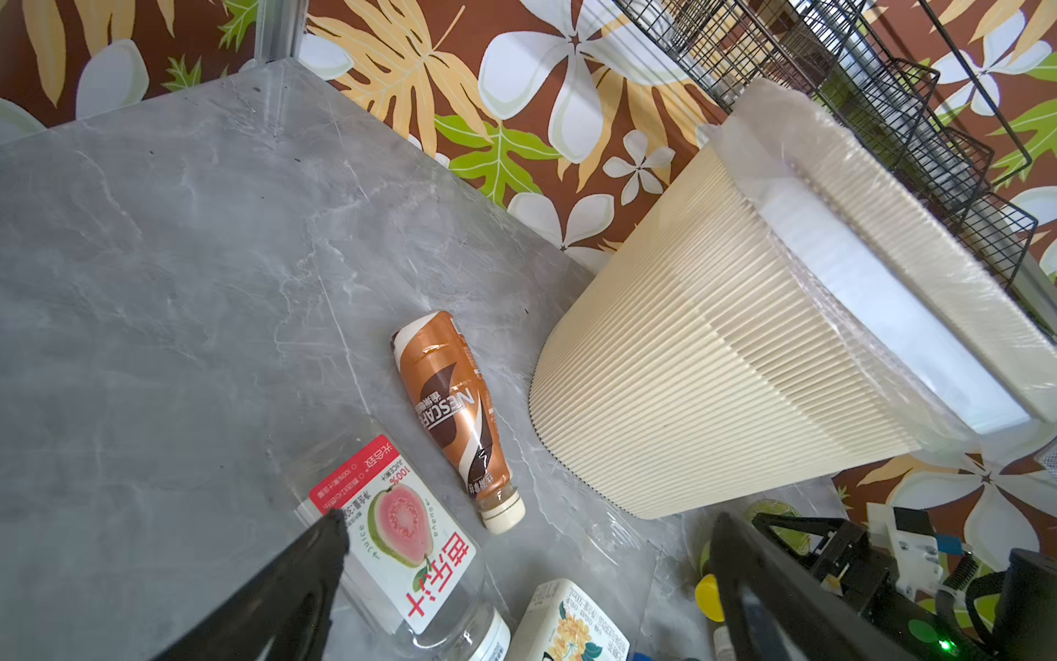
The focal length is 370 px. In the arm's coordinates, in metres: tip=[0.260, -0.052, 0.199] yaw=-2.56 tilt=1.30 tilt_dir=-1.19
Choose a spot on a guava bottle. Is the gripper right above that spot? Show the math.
Guava bottle: at (413, 576)
Where the gripper would land: (335, 629)
Gap right in the image ≈ 0.023 m
Gap up in the image ≈ 0.018 m
Image right, in the arm's axes = (cos(yaw), sin(yaw)) = (cos(-2.56), sin(-2.56)) = (-0.836, -0.549)
Image up, in the arm's axes = (-sin(yaw), cos(yaw)) = (0.549, -0.836)
Move = gap right * image right + gap up * image up = 0.023 * (-0.836, -0.549) + 0.018 * (0.549, -0.836) = (-0.009, -0.028) m
Target = tip + move = (0.260, -0.052) + (-0.009, -0.028) = (0.251, -0.080) m
Length of the move = sqrt((-0.009)^2 + (-0.028)^2) = 0.029 m
Lined up (within 0.02 m)? 0.029 >= 0.02, so no
